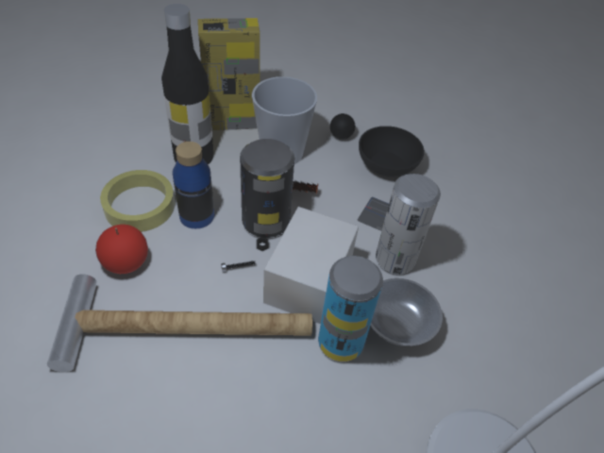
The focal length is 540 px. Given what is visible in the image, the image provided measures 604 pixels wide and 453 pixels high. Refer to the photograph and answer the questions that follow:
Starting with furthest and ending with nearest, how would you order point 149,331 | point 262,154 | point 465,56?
1. point 465,56
2. point 262,154
3. point 149,331

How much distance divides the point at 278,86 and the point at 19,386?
507 mm

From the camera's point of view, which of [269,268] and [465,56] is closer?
[269,268]

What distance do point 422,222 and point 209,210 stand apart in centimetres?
27.7

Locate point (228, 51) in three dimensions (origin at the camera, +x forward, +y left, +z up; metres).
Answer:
(0.757, 0.102, 0.245)

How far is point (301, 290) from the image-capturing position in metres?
0.605

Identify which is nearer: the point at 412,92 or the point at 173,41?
the point at 173,41

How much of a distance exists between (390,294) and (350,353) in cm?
10.3

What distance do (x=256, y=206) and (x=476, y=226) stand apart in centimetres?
31.5

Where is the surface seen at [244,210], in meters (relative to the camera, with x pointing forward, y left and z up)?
(0.697, 0.073, 0.020)

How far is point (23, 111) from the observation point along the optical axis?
860 mm

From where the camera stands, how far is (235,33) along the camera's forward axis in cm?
73.8

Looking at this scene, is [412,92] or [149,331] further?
[412,92]

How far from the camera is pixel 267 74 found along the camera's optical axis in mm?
970

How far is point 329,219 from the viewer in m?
0.658

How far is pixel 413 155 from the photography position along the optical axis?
825 mm

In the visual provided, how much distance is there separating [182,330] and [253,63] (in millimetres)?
395

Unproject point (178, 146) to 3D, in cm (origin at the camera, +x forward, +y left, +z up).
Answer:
(65.2, 14.8, 9.6)

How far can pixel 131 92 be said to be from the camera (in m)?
0.911

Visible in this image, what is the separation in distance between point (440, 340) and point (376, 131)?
0.346m

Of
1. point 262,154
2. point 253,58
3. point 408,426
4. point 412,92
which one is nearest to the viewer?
point 408,426

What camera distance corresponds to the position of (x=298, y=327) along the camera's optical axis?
0.612 m

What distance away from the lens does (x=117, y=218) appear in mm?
697
